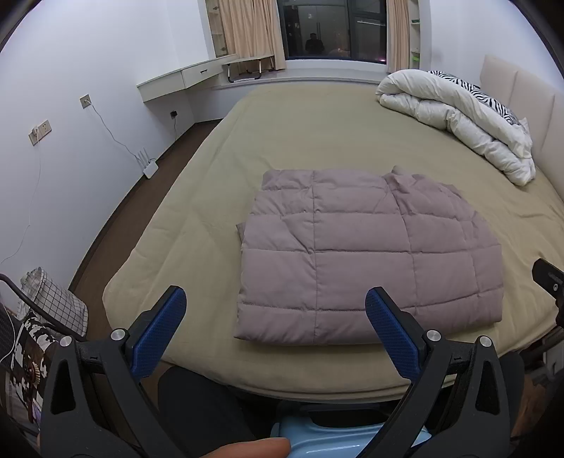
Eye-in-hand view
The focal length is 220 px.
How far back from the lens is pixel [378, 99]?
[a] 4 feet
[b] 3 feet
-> b
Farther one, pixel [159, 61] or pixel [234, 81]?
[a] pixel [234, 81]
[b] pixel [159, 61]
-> a
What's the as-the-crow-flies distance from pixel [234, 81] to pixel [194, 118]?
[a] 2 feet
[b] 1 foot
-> a
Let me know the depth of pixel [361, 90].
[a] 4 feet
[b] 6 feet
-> a
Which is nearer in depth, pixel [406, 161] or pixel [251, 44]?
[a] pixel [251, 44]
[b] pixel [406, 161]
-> b
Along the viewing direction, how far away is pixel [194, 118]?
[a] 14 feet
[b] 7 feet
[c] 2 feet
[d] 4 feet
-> b
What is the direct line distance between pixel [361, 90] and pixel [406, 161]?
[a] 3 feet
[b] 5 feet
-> a
